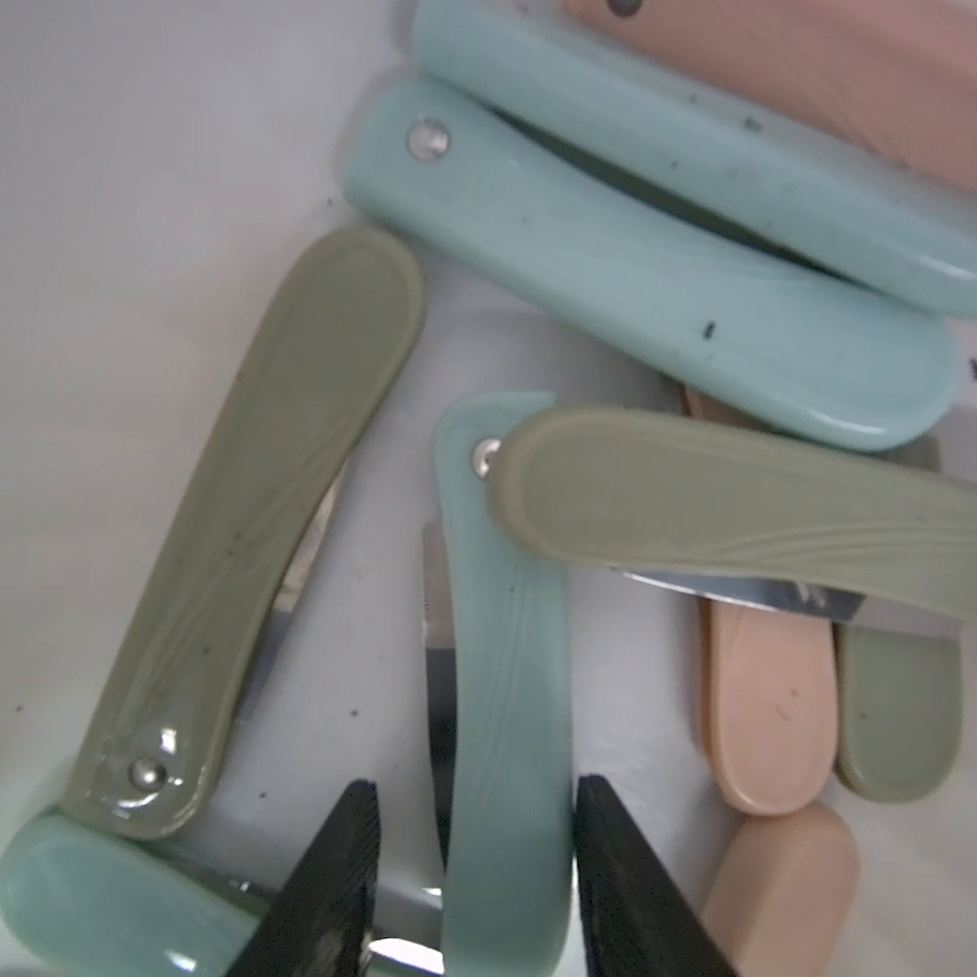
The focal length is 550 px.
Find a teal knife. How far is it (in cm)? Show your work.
Location: (501, 636)
Edges: (456, 686), (570, 683)
Apparent size = √((570 - 456)² + (686 - 683)²) = 114 px
Physical size ≈ 1.7 cm
Distance from the camera = focal length × physical size / apparent size = 550 × 1.7 / 114 = 8.2 cm
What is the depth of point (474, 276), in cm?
9.1
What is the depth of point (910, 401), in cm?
7.9
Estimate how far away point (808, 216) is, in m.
0.08
